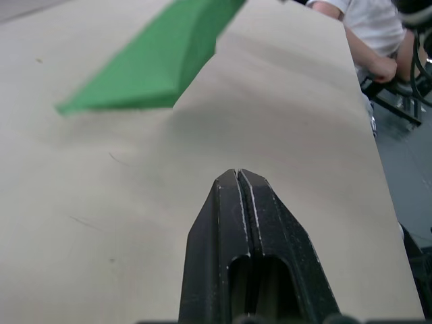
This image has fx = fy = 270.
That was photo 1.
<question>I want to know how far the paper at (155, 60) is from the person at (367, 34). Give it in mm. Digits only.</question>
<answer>1012</answer>
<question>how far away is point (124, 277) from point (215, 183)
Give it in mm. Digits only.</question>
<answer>94</answer>
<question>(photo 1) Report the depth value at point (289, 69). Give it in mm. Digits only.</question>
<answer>368</answer>
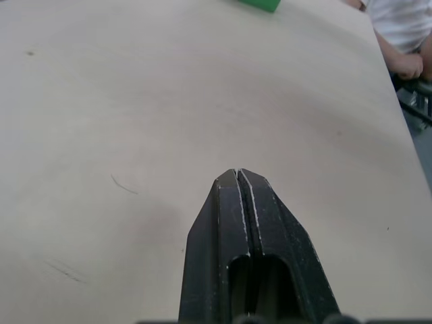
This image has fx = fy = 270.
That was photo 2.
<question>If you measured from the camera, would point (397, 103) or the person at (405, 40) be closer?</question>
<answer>point (397, 103)</answer>
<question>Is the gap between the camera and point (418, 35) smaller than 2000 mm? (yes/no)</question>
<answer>Yes</answer>
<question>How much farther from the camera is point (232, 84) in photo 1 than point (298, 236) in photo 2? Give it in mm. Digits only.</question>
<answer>235</answer>
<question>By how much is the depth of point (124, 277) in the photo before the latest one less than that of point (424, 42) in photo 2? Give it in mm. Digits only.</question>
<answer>843</answer>
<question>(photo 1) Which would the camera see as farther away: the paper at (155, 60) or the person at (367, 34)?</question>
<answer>person</answer>
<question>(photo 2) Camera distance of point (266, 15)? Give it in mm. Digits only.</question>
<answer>404</answer>
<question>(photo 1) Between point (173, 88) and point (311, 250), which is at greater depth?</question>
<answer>point (173, 88)</answer>
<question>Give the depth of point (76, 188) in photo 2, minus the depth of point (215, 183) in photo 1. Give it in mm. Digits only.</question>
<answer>62</answer>
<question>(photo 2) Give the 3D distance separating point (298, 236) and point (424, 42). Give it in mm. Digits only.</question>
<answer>1277</answer>
